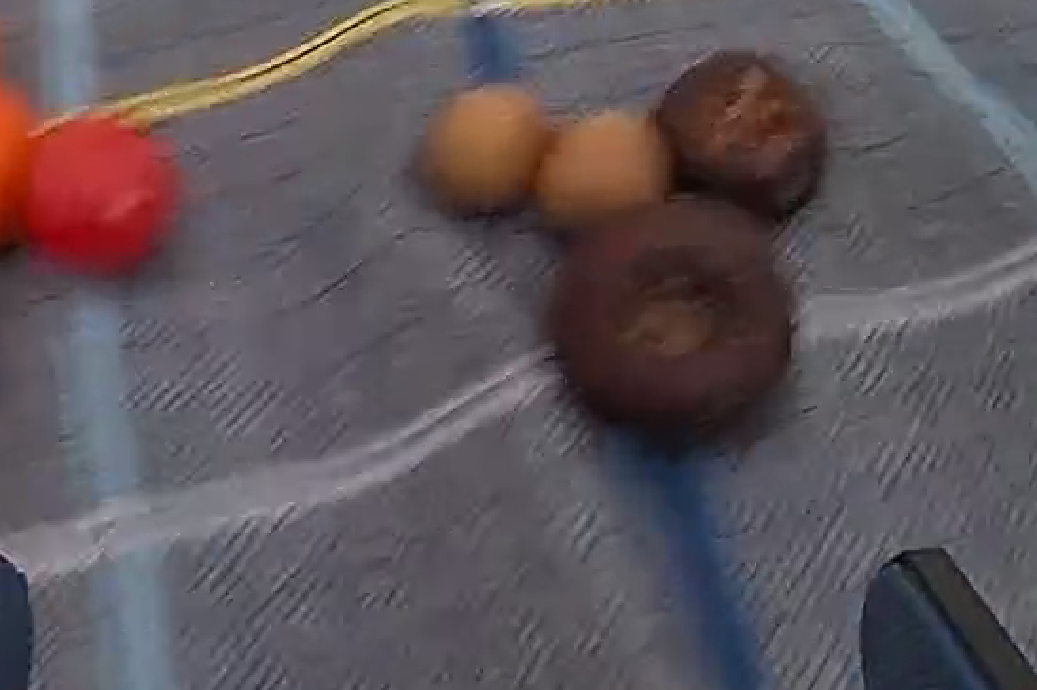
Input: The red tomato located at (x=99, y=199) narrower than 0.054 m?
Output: Yes
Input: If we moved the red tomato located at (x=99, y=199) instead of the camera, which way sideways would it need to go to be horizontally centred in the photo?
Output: right
